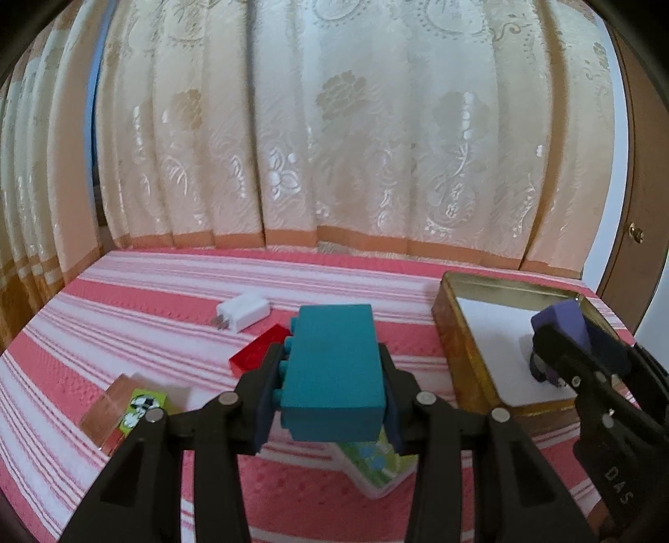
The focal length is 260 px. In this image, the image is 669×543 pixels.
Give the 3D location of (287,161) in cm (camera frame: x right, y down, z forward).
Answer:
(-5.8, -17.9, 33.6)

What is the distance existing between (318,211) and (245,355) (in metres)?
0.289

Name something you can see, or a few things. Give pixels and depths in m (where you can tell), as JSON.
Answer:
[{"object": "white charger", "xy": [245, 311], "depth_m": 0.250}, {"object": "gold tin", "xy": [450, 330], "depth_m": 0.231}, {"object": "teal toy brick", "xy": [333, 368], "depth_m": 0.097}, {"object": "red brick", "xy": [257, 349], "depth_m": 0.208}, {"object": "clear pink case", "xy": [103, 416]}, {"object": "green-labelled packet", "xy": [379, 466], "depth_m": 0.121}]

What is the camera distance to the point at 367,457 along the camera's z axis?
0.127 m

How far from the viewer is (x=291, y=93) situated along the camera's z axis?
0.278 metres

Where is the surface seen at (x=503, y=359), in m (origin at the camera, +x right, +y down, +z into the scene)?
(0.190, 0.080, 0.219)

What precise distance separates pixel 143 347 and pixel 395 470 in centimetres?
26.0

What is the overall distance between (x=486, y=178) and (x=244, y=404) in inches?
17.45

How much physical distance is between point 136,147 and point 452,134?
21.07 inches

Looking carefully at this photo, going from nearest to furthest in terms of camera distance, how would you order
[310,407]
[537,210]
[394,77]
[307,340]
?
[310,407], [307,340], [394,77], [537,210]

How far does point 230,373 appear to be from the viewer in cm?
20.6

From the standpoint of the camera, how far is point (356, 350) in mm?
104

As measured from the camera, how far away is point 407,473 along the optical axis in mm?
117

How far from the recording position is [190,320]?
10.36 inches

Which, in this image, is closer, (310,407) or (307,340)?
(310,407)

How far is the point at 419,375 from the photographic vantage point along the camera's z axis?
0.215 metres

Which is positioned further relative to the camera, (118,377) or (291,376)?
(118,377)

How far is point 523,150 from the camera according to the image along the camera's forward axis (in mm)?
300
